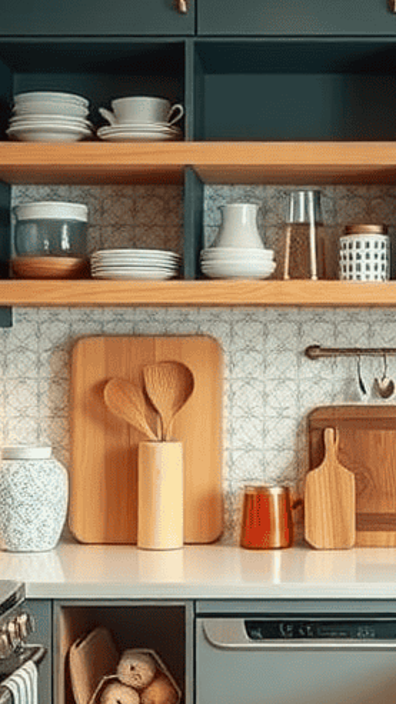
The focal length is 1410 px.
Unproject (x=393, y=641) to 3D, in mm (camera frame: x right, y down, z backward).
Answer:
(412, 611, -2931)

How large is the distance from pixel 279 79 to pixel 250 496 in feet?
3.48

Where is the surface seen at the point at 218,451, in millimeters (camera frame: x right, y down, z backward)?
(51, 253, -3554)

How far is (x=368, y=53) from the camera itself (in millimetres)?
3378

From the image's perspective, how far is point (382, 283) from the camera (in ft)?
10.7

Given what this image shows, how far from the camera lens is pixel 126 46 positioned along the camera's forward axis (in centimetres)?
335

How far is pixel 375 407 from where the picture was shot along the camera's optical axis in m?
3.57

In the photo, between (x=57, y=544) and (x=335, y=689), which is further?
(x=57, y=544)

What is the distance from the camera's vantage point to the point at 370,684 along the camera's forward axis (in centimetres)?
293

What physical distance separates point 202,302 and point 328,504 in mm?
589

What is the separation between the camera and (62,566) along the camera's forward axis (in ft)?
10.5

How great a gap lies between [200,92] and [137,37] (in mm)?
255

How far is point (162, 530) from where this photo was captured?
3400 mm

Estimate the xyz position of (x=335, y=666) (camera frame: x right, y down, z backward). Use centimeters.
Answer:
(29, 66, -294)

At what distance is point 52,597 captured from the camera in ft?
9.77

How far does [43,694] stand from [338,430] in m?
1.03

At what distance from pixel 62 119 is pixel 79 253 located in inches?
12.7

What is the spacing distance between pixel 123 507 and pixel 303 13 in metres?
1.28

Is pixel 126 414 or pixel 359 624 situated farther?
pixel 126 414

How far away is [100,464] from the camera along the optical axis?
357 centimetres
